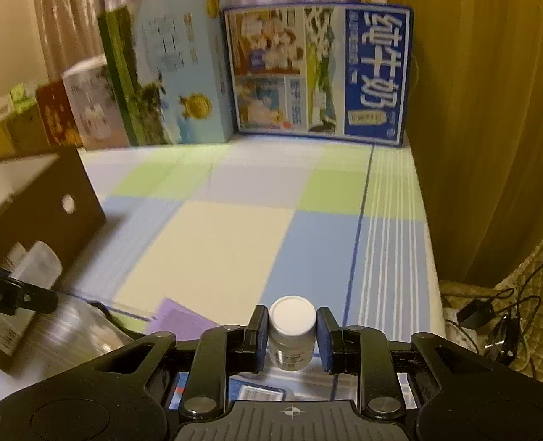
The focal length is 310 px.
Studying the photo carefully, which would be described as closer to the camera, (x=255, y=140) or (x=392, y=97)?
(x=392, y=97)

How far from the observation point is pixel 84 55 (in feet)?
4.543

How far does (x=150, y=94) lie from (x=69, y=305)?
361 millimetres

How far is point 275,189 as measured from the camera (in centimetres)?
39.6

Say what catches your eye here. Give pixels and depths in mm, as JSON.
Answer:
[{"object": "small white-capped bottle", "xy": [293, 333], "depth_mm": 122}]

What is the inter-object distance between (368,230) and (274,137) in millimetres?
263

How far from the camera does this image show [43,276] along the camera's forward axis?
0.605ft

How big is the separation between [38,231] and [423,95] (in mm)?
608

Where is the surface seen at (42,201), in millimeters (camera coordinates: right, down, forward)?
(-246, -24, 270)

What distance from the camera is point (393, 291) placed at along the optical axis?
259mm

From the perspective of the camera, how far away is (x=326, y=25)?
0.377 metres

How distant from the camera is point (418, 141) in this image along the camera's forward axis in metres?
0.542

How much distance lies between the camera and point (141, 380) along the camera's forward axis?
6.2 centimetres

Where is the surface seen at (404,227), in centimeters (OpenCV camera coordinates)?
(14.4, 0.7, 31.9)

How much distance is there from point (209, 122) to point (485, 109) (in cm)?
50.1

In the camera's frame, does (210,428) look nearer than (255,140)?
Yes

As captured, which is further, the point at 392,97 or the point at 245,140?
the point at 245,140

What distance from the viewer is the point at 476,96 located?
1.484 ft
